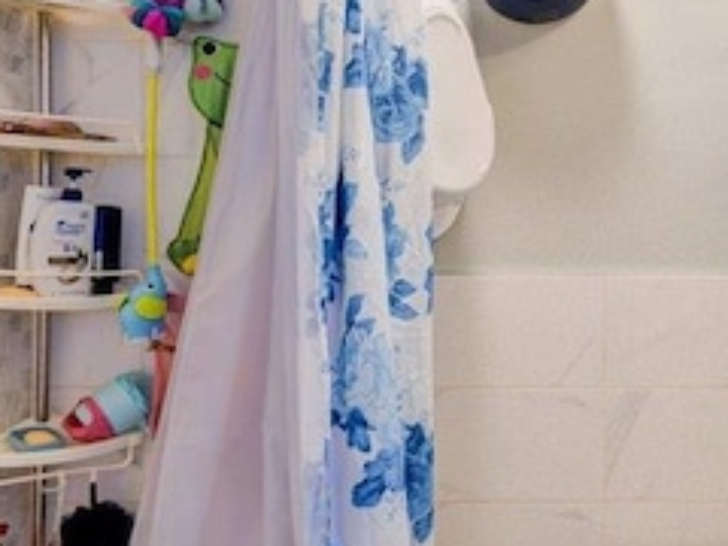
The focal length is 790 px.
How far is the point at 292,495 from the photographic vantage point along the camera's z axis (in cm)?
111

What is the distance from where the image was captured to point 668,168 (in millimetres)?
1645

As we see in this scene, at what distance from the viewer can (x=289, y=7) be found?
111cm

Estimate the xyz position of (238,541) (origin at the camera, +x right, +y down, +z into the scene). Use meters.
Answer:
(-0.17, 0.40, 1.24)

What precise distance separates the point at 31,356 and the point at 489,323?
0.97 m

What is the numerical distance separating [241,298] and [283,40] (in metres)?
0.36

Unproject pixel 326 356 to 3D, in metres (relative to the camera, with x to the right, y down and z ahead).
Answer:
(-0.04, 0.11, 1.06)

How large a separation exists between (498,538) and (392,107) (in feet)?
3.27

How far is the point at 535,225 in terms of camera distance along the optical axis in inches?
67.1

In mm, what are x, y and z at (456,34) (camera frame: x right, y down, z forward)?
(191, -462, 1539)

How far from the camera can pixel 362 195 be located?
110cm

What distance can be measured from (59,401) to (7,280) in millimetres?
284

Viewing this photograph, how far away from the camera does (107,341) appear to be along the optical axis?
1.89 meters

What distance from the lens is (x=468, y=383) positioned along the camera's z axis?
1.72m

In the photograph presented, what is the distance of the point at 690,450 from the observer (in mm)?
1606

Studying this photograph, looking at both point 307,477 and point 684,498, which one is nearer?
point 307,477

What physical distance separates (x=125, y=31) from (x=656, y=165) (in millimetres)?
1188

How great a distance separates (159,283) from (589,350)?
2.92 feet

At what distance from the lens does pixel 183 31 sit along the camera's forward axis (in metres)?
1.84

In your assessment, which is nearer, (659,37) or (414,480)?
(414,480)

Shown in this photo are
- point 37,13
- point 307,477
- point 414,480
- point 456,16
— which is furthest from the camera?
point 37,13

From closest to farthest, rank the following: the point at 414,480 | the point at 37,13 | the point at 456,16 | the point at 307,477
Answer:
the point at 307,477
the point at 414,480
the point at 456,16
the point at 37,13

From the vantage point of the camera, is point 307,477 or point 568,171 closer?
point 307,477
